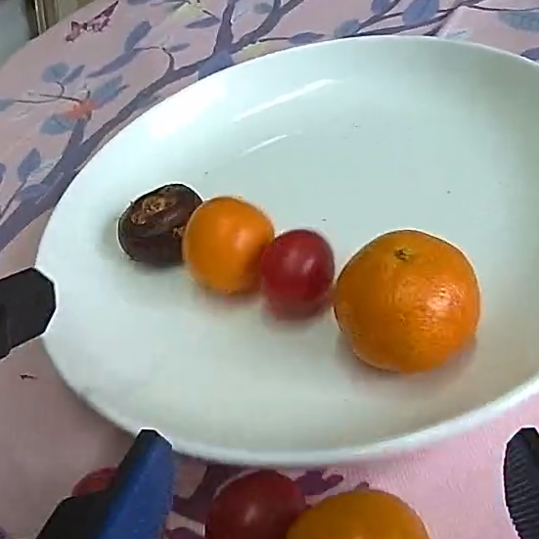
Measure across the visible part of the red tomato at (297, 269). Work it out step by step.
Actual size ≈ 3.2 cm
Edges: (297, 230), (297, 316)
Size in the image = 316 - 230 = 86 px
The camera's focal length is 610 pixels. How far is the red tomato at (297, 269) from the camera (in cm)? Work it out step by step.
Depth = focal length × actual size / size in the image = 610 × 3.2 / 86 = 22.7 cm
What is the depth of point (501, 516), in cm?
17.0
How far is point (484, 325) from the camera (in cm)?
21.2
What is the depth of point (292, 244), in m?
0.22
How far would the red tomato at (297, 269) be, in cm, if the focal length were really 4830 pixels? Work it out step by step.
Depth = focal length × actual size / size in the image = 4830 × 3.2 / 86 = 179.7 cm
